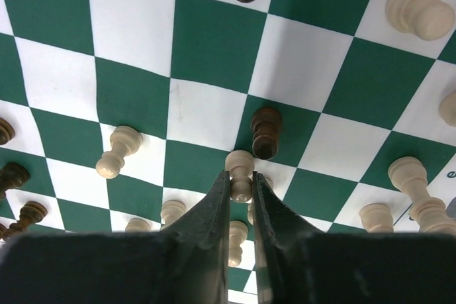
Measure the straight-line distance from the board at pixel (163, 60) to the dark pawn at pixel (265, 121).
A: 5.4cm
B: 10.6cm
A
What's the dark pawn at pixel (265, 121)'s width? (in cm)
1.2cm.
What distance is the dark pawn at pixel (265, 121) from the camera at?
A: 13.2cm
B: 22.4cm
A
